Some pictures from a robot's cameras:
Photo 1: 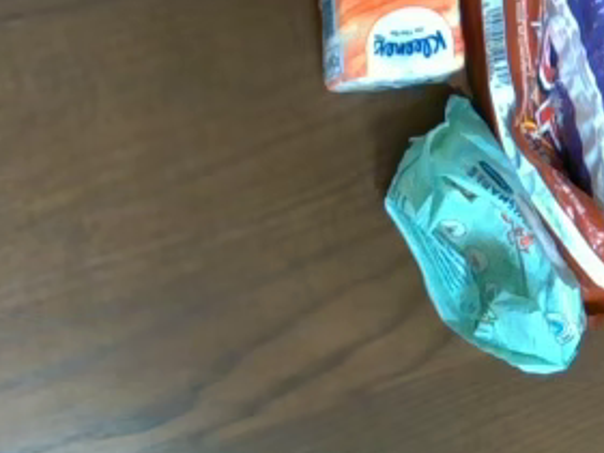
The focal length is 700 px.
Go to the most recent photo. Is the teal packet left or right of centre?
right
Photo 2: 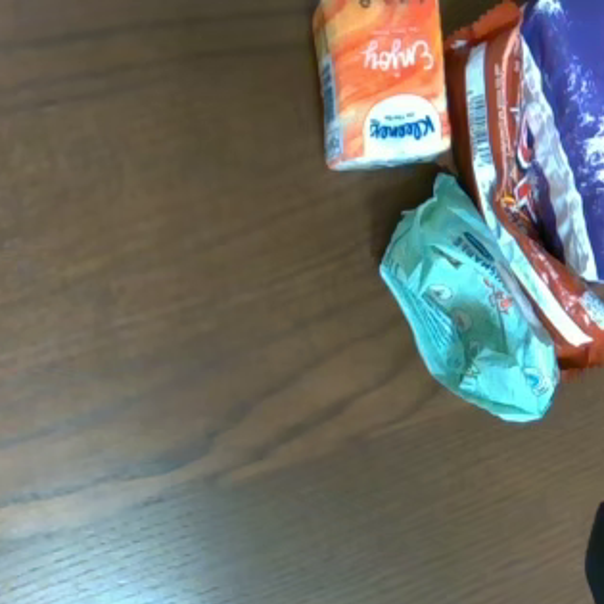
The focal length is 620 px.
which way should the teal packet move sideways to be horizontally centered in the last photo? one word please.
left
